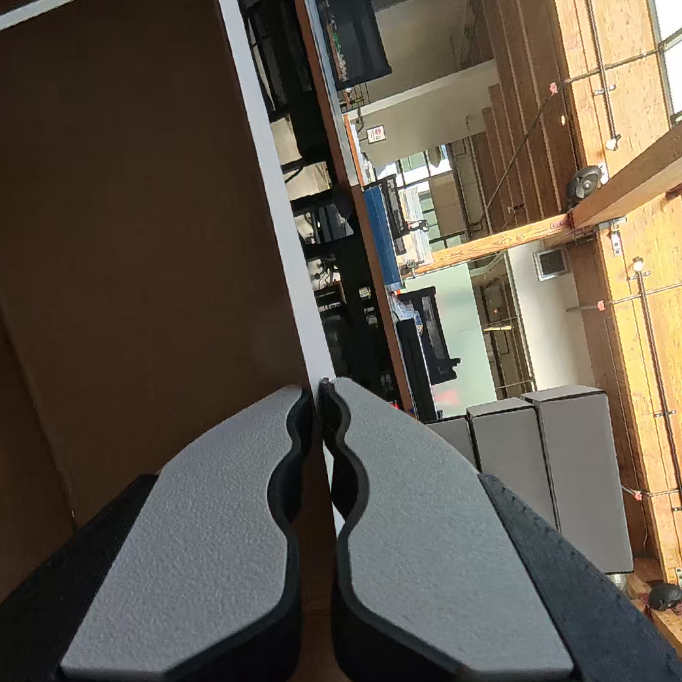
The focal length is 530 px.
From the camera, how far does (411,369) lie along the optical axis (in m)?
1.914

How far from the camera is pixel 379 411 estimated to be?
0.113 metres

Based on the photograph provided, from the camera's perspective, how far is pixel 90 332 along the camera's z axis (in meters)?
0.170

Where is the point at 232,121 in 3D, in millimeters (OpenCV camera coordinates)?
(-31, -59, 158)

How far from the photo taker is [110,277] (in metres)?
0.169

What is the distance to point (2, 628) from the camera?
0.061 metres

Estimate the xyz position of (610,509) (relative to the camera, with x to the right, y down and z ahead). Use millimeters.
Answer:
(225, 145, 434)

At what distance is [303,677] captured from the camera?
0.123m

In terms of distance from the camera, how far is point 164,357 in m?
0.170

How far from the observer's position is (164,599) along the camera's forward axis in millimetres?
67

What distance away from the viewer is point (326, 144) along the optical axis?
1.819 meters
